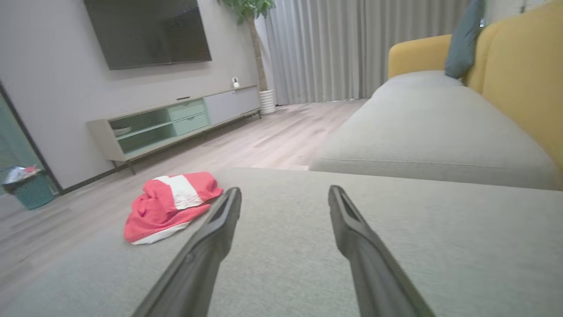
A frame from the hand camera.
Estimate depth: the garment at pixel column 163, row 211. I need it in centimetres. It's 38 centimetres away.
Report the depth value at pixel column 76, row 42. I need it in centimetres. That's 167 centimetres.
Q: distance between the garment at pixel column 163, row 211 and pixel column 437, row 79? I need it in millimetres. Roughly 1916 millimetres.
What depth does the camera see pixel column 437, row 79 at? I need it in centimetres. About 153 centimetres.
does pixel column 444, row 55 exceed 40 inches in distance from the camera Yep
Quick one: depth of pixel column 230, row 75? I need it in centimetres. Somewhere near 314 centimetres.
